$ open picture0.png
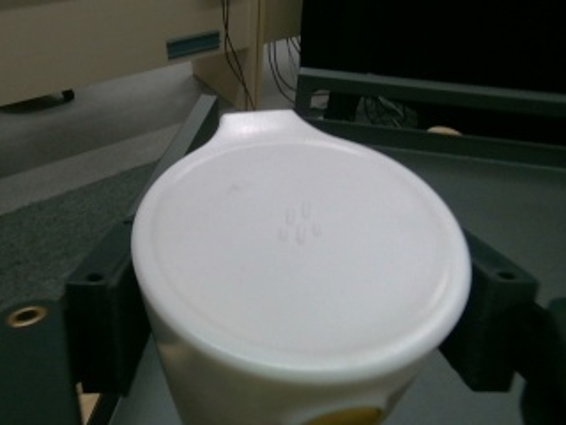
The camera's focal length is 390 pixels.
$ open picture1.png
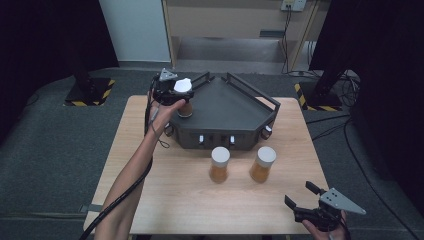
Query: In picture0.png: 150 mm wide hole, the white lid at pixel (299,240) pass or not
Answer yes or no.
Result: yes
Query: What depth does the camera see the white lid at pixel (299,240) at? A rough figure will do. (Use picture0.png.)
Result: 77 mm
